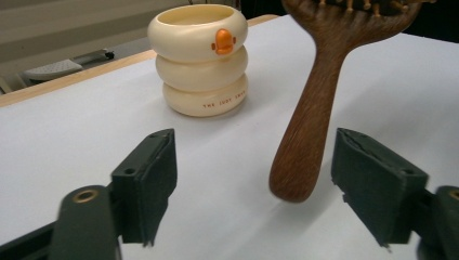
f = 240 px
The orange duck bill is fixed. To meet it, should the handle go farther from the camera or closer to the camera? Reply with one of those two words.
farther
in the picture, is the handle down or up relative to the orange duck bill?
down
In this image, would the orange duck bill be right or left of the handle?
left
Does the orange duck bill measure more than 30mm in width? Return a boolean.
false
